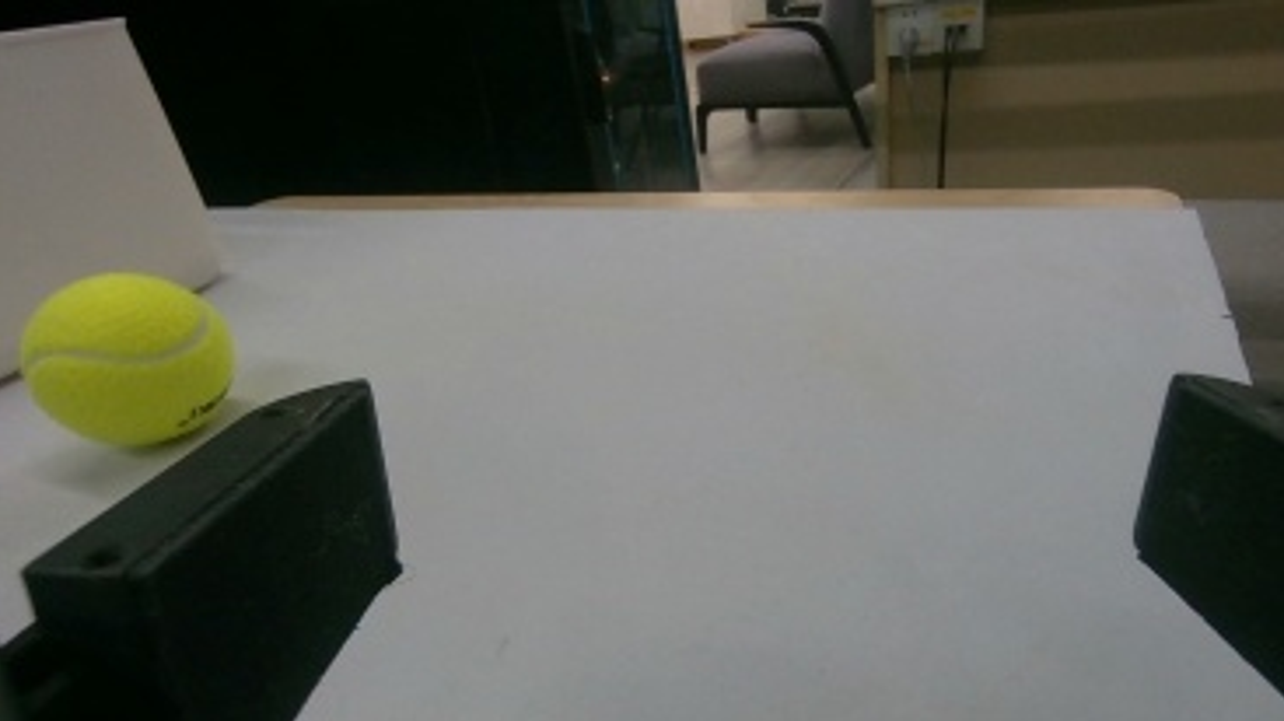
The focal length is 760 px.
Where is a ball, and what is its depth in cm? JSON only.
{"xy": [124, 341], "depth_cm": 27.1}
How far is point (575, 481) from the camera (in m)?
0.245
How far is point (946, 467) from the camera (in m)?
0.225
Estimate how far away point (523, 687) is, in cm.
17.7
